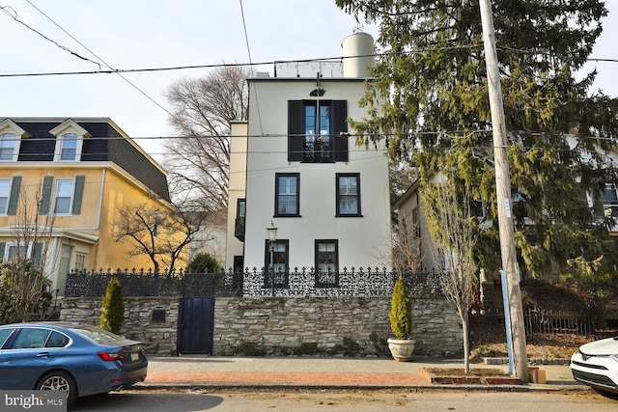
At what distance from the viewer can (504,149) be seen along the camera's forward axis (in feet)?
31.9

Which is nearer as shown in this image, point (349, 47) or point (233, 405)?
point (233, 405)

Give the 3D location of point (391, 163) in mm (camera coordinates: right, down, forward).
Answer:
(2963, -1525, 14742)

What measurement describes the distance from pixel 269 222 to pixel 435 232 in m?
6.69

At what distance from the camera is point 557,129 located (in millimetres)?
12141

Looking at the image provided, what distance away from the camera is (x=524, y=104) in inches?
466

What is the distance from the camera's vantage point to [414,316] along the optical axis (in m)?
12.3

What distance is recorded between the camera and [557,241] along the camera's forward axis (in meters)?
11.4

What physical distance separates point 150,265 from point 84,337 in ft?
57.7

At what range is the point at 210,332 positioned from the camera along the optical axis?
1237cm

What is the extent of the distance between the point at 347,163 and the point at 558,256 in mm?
8253

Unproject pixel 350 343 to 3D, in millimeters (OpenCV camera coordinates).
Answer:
(1219, 4073, 12203)

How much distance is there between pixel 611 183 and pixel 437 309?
6804mm

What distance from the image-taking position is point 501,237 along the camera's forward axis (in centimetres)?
949

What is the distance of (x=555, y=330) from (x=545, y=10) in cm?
1001

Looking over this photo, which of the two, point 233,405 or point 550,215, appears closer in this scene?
point 233,405

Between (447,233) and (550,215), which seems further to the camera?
(550,215)

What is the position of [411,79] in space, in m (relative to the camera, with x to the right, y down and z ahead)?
(3.42, -4.20, 13.65)

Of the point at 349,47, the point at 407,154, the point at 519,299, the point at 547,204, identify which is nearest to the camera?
the point at 519,299

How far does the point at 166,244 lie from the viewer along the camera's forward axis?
75.4ft

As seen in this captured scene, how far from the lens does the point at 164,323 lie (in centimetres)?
1249

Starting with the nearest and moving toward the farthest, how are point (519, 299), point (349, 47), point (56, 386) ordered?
point (56, 386)
point (519, 299)
point (349, 47)

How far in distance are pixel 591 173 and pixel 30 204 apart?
2189cm
